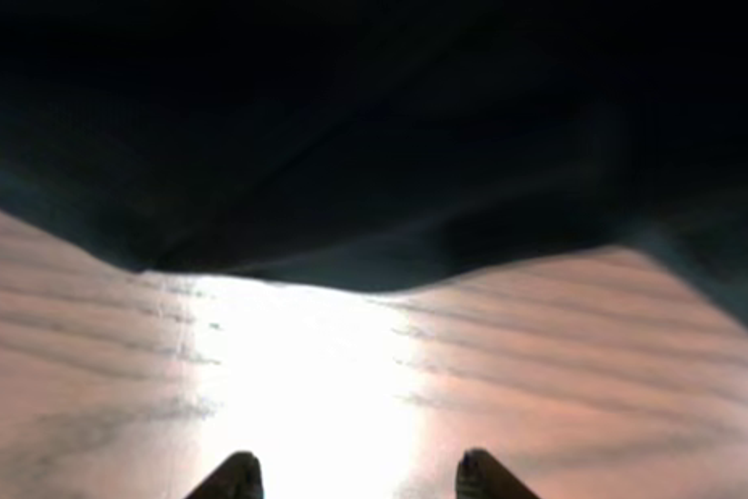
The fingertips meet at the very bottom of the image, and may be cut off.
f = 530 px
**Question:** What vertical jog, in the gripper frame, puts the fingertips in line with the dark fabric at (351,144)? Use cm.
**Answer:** 4.9 centimeters up

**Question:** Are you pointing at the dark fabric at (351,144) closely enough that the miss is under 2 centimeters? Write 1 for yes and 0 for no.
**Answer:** 0

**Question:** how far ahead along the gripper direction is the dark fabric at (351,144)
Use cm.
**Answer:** 5.2 centimeters

